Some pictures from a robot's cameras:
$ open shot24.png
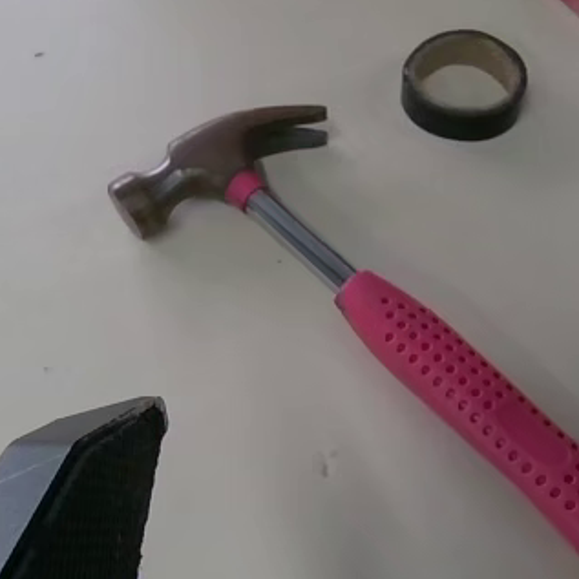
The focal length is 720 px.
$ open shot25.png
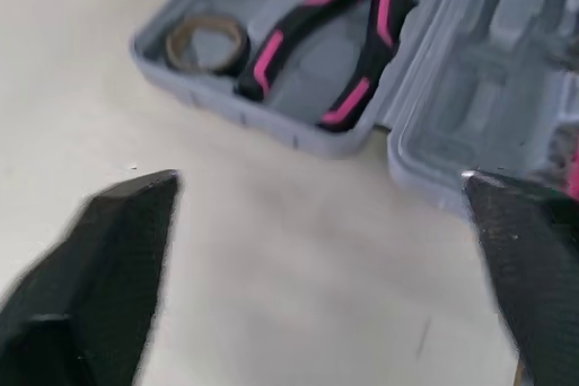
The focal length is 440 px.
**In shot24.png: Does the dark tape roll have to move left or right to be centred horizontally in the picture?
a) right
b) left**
b

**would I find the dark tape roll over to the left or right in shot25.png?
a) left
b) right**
a

